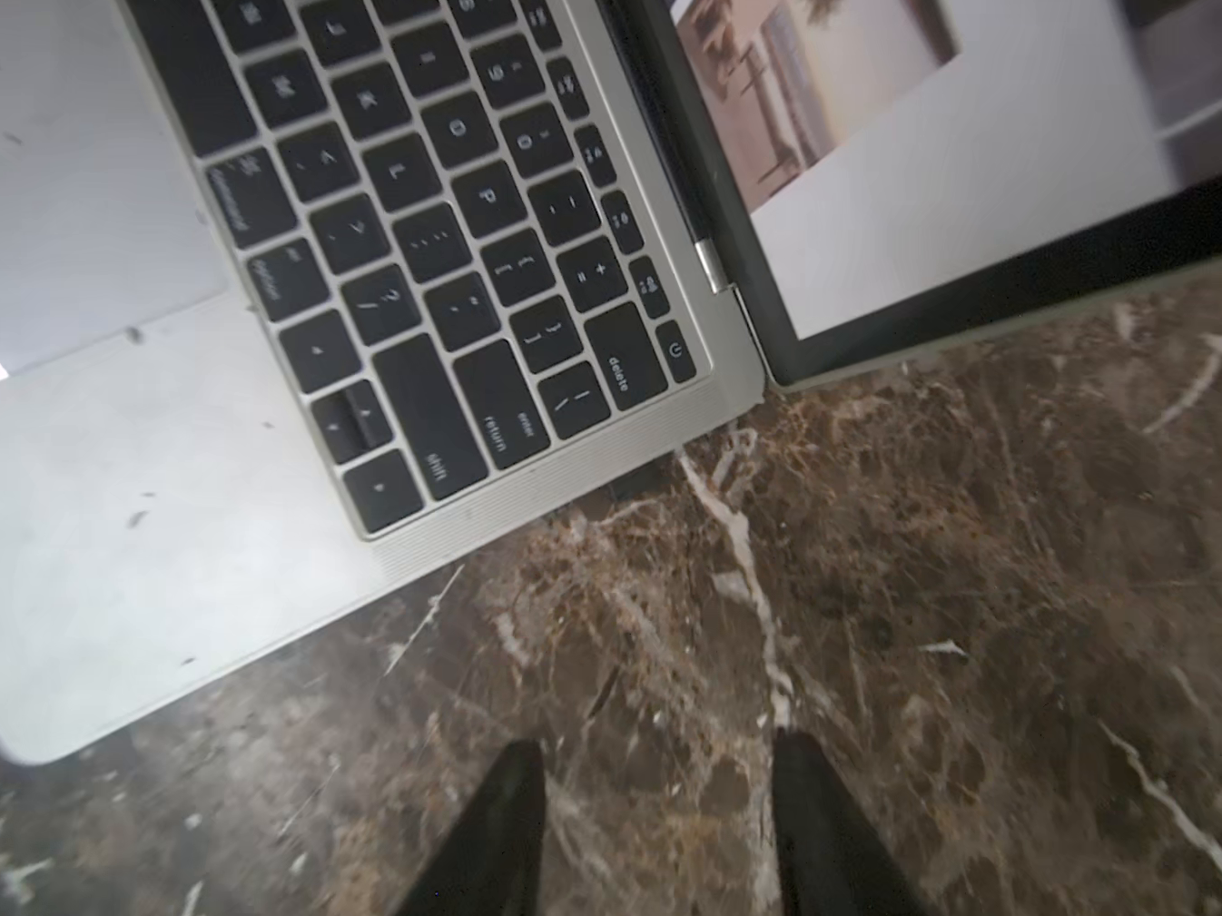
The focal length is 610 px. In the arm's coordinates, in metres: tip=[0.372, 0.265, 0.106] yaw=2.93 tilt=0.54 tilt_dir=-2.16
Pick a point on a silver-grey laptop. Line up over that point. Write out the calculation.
Silver-grey laptop: at (318, 211)
Spot straight below the gripper: (596, 616)
Error right in the image ≈ -0.075 m
Error up in the image ≈ 0.103 m
Image right, in the arm's axes = (cos(yaw), sin(yaw)) = (cos(2.93), sin(2.93)) = (-0.978, 0.210)
Image up, in the arm's axes = (-sin(yaw), cos(yaw)) = (-0.210, -0.978)
Move = error right · image right + error up · image up = -0.075 · (-0.978, 0.210) + 0.103 · (-0.210, -0.978) = (0.052, -0.116) m
Target = tip + move = (0.372, 0.265) + (0.052, -0.116) = (0.424, 0.149) m
Length of the move = √(0.052² + (-0.116)²) = 0.127 m
Lined up to begin with (within 0.02 m)? 0.127 ≥ 0.02, so no
